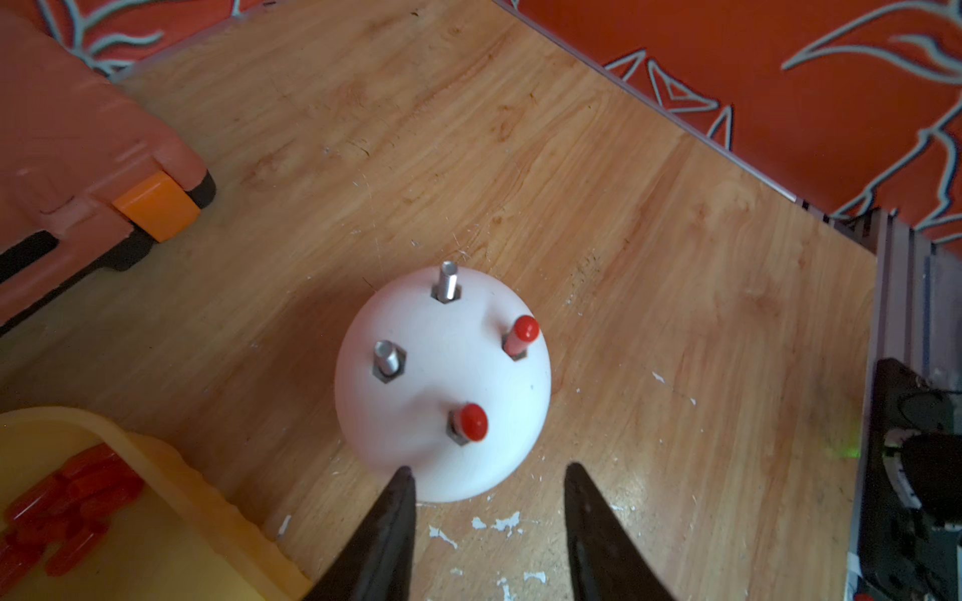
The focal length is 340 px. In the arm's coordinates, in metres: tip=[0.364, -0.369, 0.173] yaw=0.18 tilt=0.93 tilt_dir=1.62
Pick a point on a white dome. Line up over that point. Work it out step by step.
White dome: at (458, 364)
Going straight down, the gripper lands at: (467, 475)
Gap right in the image ≈ -0.006 m
Gap up in the image ≈ 0.041 m
Image right, in the arm's axes = (cos(yaw), sin(yaw)) = (cos(0.18), sin(0.18)) = (0.984, 0.179)
Image up, in the arm's axes = (-sin(yaw), cos(yaw)) = (-0.179, 0.984)
Move = gap right × image right + gap up × image up = -0.006 × (0.984, 0.179) + 0.041 × (-0.179, 0.984) = (-0.013, 0.039) m
New position = tip + move = (0.364, -0.369) + (-0.013, 0.039) = (0.351, -0.330) m
Distance to move = √((-0.013)² + 0.039²) = 0.041 m
Lined up already (within 0.02 m)? 0.041 ≥ 0.02, so no
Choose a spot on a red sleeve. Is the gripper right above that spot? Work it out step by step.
Red sleeve: at (471, 421)
Going straight down, the gripper lands at: (467, 475)
Gap right in the image ≈ -0.002 m
Gap up in the image ≈ 0.017 m
Image right, in the arm's axes = (cos(yaw), sin(yaw)) = (cos(0.18), sin(0.18)) = (0.984, 0.179)
Image up, in the arm's axes = (-sin(yaw), cos(yaw)) = (-0.179, 0.984)
Move = gap right × image right + gap up × image up = -0.002 × (0.984, 0.179) + 0.017 × (-0.179, 0.984) = (-0.005, 0.016) m
New position = tip + move = (0.364, -0.369) + (-0.005, 0.016) = (0.359, -0.353) m
Distance to move = √((-0.005)² + 0.016²) = 0.017 m
Lined up (within 0.02 m)? 0.017 < 0.02, so yes
